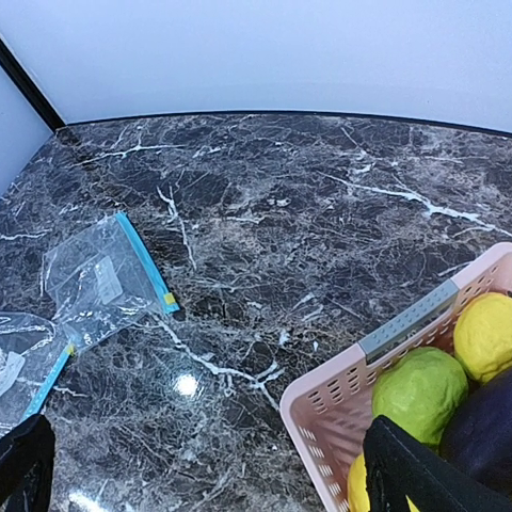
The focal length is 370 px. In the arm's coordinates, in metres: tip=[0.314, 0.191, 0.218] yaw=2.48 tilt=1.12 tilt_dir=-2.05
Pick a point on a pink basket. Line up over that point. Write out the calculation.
Pink basket: pixel (326, 404)
Going straight down, the gripper lands at: (304, 469)
Error right in the image ~ 0.025 m
Error up in the image ~ 0.046 m
Image right, in the arm's axes = (cos(yaw), sin(yaw)) = (cos(2.48), sin(2.48)) = (-0.789, 0.614)
Image up, in the arm's axes = (-sin(yaw), cos(yaw)) = (-0.614, -0.789)
Move = error right * image right + error up * image up = 0.025 * (-0.789, 0.614) + 0.046 * (-0.614, -0.789) = (-0.048, -0.021) m
Goal = tip + move = (0.314, 0.191) + (-0.048, -0.021) = (0.266, 0.170) m
Length of the move = sqrt((-0.048)**2 + (-0.021)**2) = 0.052 m
Already lined up (within 0.02 m)? 0.052 >= 0.02, so no
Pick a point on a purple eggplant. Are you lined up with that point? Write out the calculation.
Purple eggplant: pixel (501, 436)
Going straight down, the gripper lands at: (304, 469)
Error right in the image ~ 0.126 m
Error up in the image ~ -0.011 m (as if seen from straight overhead; perspective puts the point's pixel above the landing spot)
Image right, in the arm's axes = (cos(yaw), sin(yaw)) = (cos(2.48), sin(2.48)) = (-0.789, 0.614)
Image up, in the arm's axes = (-sin(yaw), cos(yaw)) = (-0.614, -0.789)
Move = error right * image right + error up * image up = 0.126 * (-0.789, 0.614) + (-0.011) * (-0.614, -0.789) = (-0.093, 0.086) m
Goal = tip + move = (0.314, 0.191) + (-0.093, 0.086) = (0.221, 0.277) m
Length of the move = sqrt((-0.093)**2 + 0.086**2) = 0.127 m
Lined up (within 0.02 m)? 0.127 >= 0.02, so no
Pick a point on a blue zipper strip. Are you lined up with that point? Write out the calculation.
Blue zipper strip: pixel (168, 301)
Going straight down, the gripper lands at: (304, 469)
Error right in the image ~ -0.123 m
Error up in the image ~ 0.178 m
Image right, in the arm's axes = (cos(yaw), sin(yaw)) = (cos(2.48), sin(2.48)) = (-0.789, 0.614)
Image up, in the arm's axes = (-sin(yaw), cos(yaw)) = (-0.614, -0.789)
Move = error right * image right + error up * image up = -0.123 * (-0.789, 0.614) + 0.178 * (-0.614, -0.789) = (-0.012, -0.216) m
Goal = tip + move = (0.314, 0.191) + (-0.012, -0.216) = (0.302, -0.025) m
Length of the move = sqrt((-0.012)**2 + (-0.216)**2) = 0.216 m
Lined up (within 0.02 m)? 0.216 >= 0.02, so no
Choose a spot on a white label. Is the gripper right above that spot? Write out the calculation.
White label: pixel (9, 373)
Going straight down, the gripper lands at: (304, 469)
Error right in the image ~ -0.369 m
Error up in the image ~ 0.114 m
Image right, in the arm's axes = (cos(yaw), sin(yaw)) = (cos(2.48), sin(2.48)) = (-0.789, 0.614)
Image up, in the arm's axes = (-sin(yaw), cos(yaw)) = (-0.614, -0.789)
Move = error right * image right + error up * image up = -0.369 * (-0.789, 0.614) + 0.114 * (-0.614, -0.789) = (0.221, -0.317) m
Goal = tip + move = (0.314, 0.191) + (0.221, -0.317) = (0.535, -0.126) m
Length of the move = sqrt(0.221**2 + (-0.317)**2) = 0.386 m
Lined up (within 0.02 m)? 0.386 >= 0.02, so no
